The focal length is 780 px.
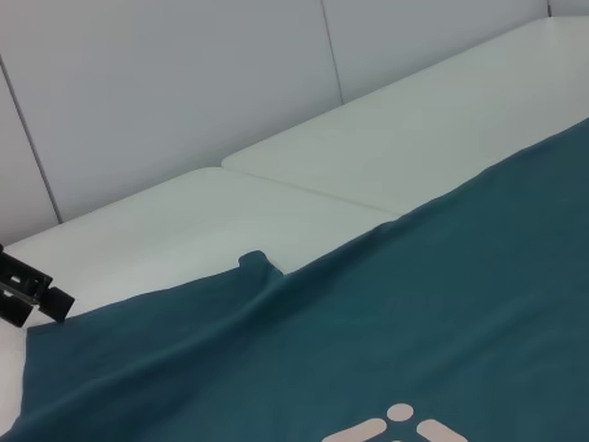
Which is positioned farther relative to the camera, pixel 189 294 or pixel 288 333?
pixel 189 294

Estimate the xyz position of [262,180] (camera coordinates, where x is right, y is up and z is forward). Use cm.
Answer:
(-3.4, 4.2, 81.1)

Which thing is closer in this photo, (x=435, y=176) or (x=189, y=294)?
(x=189, y=294)

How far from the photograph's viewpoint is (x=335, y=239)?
0.635 metres

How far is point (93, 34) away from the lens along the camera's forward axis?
32.04 inches

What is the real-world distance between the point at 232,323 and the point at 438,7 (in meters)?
0.695

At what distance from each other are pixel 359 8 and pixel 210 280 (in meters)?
0.515

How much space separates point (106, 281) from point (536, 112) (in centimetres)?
46.0

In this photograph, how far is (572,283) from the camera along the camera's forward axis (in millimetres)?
488

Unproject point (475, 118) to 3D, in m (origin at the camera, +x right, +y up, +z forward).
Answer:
(0.193, 0.109, 0.832)

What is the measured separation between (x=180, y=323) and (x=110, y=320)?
0.063 metres

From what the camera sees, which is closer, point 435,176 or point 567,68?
point 435,176

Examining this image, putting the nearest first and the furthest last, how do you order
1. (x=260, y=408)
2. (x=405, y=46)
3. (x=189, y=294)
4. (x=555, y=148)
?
(x=260, y=408) → (x=189, y=294) → (x=555, y=148) → (x=405, y=46)

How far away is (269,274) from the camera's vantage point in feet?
1.929

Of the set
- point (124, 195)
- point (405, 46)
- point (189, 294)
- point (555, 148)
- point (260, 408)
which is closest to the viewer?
point (260, 408)

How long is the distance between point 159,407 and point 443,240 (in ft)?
0.812

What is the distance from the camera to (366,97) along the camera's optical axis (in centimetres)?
101.6

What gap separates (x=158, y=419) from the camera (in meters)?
0.444

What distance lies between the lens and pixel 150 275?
0.651 metres

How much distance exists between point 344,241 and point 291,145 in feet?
0.967

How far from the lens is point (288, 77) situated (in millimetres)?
957

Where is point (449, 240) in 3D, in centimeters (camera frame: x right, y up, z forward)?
(11.6, -1.4, 58.2)

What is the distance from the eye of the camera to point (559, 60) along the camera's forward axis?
3.152ft
